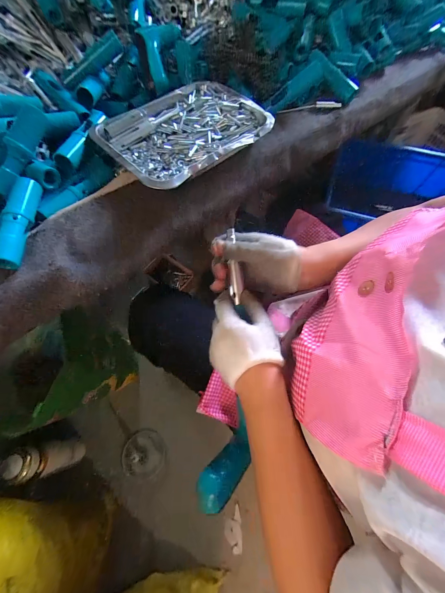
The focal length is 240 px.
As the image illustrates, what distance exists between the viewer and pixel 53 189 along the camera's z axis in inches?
13.31

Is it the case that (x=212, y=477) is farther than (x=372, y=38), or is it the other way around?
(x=372, y=38)

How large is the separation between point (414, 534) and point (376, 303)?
14.6cm

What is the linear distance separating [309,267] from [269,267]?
0.164 ft

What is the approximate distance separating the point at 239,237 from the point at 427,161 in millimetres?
773

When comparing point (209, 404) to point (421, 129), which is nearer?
point (209, 404)

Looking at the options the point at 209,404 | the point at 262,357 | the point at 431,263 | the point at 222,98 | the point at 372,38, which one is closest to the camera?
the point at 431,263

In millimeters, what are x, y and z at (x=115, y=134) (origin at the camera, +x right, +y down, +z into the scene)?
(-161, -245, 365)

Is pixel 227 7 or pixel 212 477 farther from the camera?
pixel 227 7

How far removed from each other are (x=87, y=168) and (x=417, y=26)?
0.850 meters

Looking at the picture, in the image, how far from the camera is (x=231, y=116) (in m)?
0.403

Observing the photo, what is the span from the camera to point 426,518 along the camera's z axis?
0.386 ft

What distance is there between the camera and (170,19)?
0.524m

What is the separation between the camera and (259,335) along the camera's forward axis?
0.263 m

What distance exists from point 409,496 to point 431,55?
37.24 inches

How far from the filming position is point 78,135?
355 millimetres

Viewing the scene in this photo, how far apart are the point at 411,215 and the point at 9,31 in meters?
0.695

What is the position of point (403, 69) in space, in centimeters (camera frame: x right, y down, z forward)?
(41.0, -51.5, 54.7)

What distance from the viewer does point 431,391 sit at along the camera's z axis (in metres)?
0.144

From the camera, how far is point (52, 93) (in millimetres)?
401

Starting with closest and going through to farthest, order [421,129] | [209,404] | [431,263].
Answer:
1. [431,263]
2. [209,404]
3. [421,129]

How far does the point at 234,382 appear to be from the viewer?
266 mm

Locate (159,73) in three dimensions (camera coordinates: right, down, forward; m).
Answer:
(-0.122, -0.435, 0.472)
